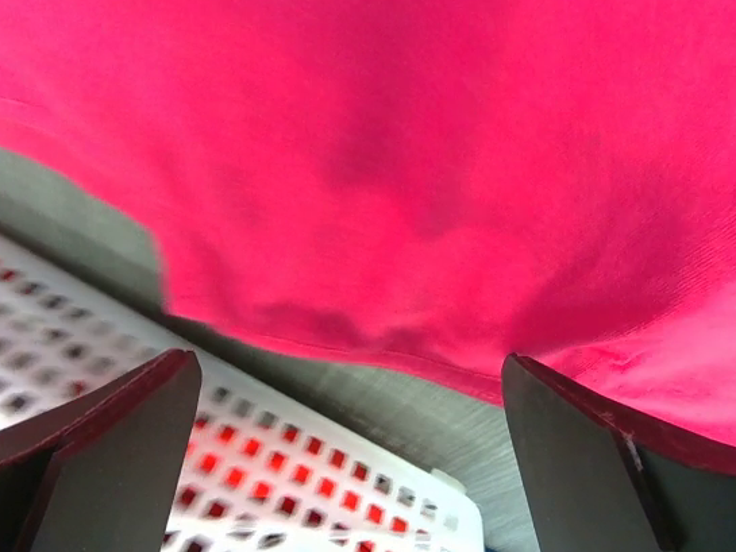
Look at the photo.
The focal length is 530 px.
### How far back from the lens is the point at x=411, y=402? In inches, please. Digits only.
8.3

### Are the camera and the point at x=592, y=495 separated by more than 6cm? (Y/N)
Y

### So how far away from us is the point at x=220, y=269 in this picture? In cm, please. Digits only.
17.4

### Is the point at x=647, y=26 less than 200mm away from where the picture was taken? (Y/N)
Y

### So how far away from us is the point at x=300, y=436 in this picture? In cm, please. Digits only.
20.5

